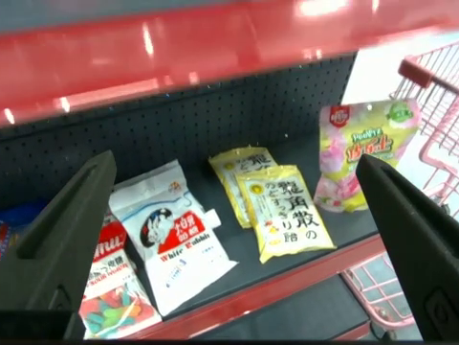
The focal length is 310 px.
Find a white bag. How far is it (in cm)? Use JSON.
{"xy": [159, 211], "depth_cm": 53.5}
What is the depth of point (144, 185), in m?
0.564
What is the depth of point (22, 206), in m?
0.570
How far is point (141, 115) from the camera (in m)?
0.556
